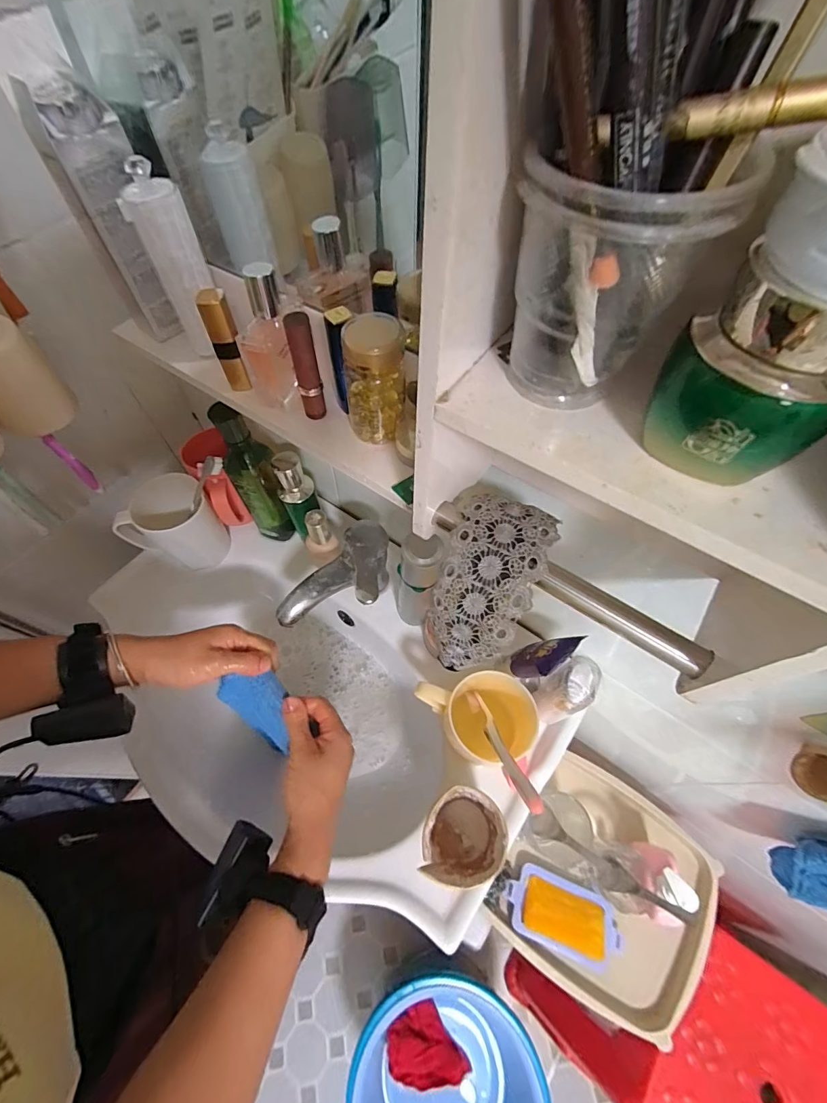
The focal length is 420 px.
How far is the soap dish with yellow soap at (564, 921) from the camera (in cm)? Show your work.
Opposite edges: (509, 890), (620, 945)
True span ≈ 16.6 cm
Span in the image = sqrt((620 - 509)^2 + (945 - 890)^2) = 124 px
Depth = focal length * true span / span in the image = 420 * 16.6 / 124 = 56.2 cm
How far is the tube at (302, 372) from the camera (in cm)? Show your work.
Opposite edges: (293, 310), (318, 420)
True span ≈ 8.8 cm
Span in the image = sqrt((318 - 293)^2 + (420 - 310)^2) = 113 px
Depth = focal length * true span / span in the image = 420 * 8.8 / 113 = 32.7 cm
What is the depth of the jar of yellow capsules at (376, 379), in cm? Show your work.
Opposite edges: (372, 312), (372, 445)
True span ≈ 10.0 cm
Span in the image = 445 - 312 = 133 px
Depth = focal length * true span / span in the image = 420 * 10.0 / 133 = 31.6 cm
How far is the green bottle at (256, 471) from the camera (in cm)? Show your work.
Opposite edges: (231, 407), (272, 540)
True span ≈ 17.5 cm
Span in the image = sqrt((272 - 231)^2 + (540 - 407)^2) = 139 px
Depth = focal length * true span / span in the image = 420 * 17.5 / 139 = 52.9 cm
